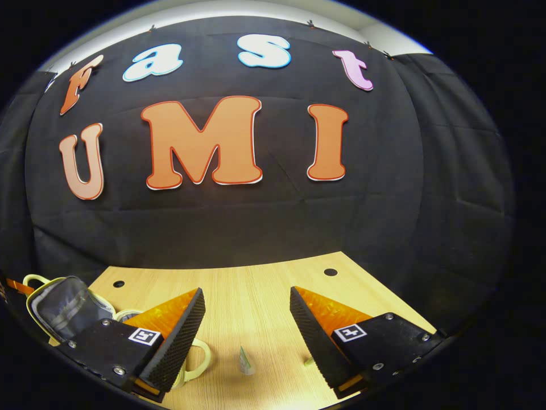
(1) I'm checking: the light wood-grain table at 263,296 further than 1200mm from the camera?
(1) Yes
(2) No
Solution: 2
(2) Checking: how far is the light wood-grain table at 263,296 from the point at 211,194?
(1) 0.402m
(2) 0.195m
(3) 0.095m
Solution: 1
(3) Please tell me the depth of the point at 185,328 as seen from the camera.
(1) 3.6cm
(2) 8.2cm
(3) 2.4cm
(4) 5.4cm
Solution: 2
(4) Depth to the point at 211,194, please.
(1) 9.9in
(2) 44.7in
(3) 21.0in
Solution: 3
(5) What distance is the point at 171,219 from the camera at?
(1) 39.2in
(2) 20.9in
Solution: 2
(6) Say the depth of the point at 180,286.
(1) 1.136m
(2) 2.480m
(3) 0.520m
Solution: 3
